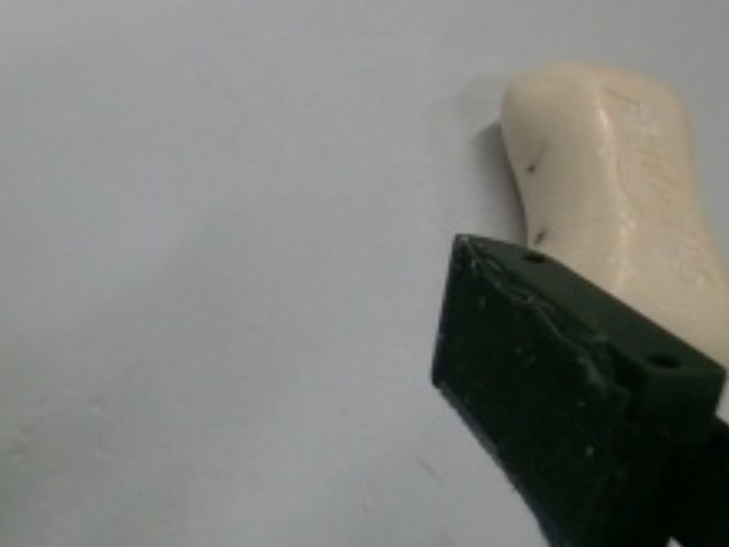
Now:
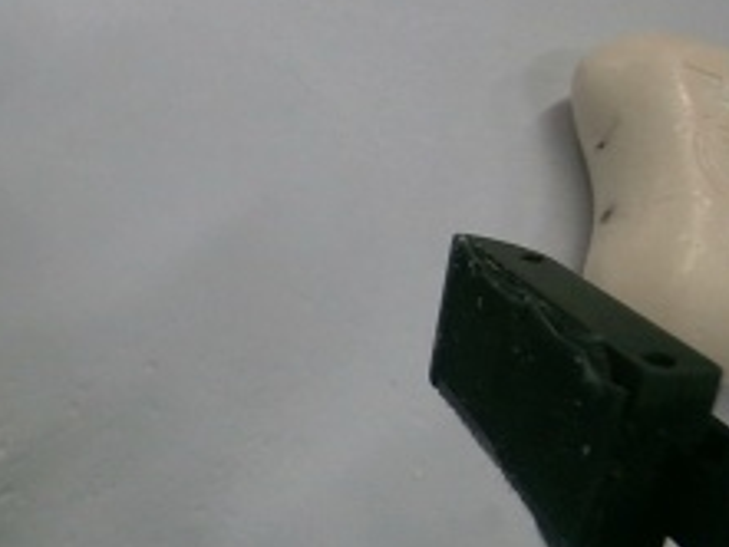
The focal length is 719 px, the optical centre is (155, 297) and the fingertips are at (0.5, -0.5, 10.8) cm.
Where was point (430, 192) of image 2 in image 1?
[371, 216]
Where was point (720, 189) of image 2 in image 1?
[643, 211]
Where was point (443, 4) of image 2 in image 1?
[373, 31]
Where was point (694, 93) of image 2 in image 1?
[614, 119]
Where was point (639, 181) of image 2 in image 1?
[569, 204]
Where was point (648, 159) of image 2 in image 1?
[576, 182]
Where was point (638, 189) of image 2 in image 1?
[568, 211]
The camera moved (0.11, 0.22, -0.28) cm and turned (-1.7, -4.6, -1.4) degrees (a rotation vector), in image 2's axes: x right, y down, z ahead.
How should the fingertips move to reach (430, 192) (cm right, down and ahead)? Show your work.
In image 1: (371, 216)
Lens distortion: small, but there's too little parallax to triangulate reliably
Depth ~ 18.9 cm
Right of the camera = (x - centre x) * depth / focal length = (430 - 155) * 18.9 / 719 = 7.2 cm
Down from the camera = (y - centre y) * depth / focal length = (192 - 297) * 18.9 / 719 = -2.8 cm
From the fingertips = (right, down, depth) - fingertips = (7.2, -2.8, 18.9) - (0.5, -0.5, 10.8) = (6.7, -2.3, 8.1) cm
If I closed now, would that point be between the fingertips? no
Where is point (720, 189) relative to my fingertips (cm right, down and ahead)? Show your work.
In image 1: (643, 211)
Lens distortion: small, but there's too little parallax to triangulate reliably
Depth ~ 16.0 cm
Right of the camera = (x - centre x) * depth / focal length = (720 - 155) * 16.0 / 719 = 12.6 cm
Down from the camera = (y - centre y) * depth / focal length = (189 - 297) * 16.0 / 719 = -2.4 cm
From the fingertips = (right, down, depth) - fingertips = (12.6, -2.4, 16.0) - (0.5, -0.5, 10.8) = (12.1, -1.9, 5.2) cm
If I closed now, would that point be between the fingertips? no
